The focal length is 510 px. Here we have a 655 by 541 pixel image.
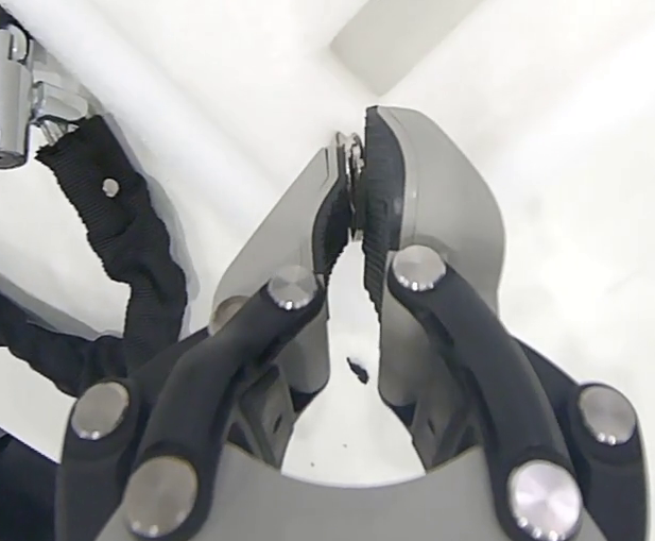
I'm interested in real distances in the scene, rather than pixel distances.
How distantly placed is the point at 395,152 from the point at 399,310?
0.036 metres

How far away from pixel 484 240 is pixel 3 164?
16.9 cm

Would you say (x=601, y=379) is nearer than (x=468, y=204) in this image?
No

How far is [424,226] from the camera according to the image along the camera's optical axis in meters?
0.098

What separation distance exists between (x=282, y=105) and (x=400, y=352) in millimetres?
97

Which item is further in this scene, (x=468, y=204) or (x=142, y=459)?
(x=468, y=204)

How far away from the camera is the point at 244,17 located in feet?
0.480

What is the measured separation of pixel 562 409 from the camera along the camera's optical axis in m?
0.076

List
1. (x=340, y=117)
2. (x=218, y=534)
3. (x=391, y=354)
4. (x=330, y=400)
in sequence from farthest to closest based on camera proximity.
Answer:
(x=330, y=400) > (x=340, y=117) > (x=391, y=354) > (x=218, y=534)

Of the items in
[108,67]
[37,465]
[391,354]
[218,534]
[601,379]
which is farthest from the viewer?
[37,465]

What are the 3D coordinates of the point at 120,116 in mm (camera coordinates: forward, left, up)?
(209, 87, 63)

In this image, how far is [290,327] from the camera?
0.085 m

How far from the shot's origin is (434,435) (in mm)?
89

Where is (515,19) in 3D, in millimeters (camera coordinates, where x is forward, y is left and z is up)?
(127, -52, 69)

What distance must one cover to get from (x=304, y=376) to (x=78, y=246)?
7.84 inches

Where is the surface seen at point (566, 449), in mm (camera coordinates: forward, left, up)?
(72, -32, -24)

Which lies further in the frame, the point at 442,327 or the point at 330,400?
the point at 330,400

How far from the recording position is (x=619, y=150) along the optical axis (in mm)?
164

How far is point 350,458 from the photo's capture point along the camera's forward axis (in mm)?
286

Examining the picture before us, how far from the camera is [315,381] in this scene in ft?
0.317

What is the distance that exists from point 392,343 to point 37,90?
0.568ft

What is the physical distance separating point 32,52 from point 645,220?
0.788ft

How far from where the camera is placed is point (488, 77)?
0.138 meters
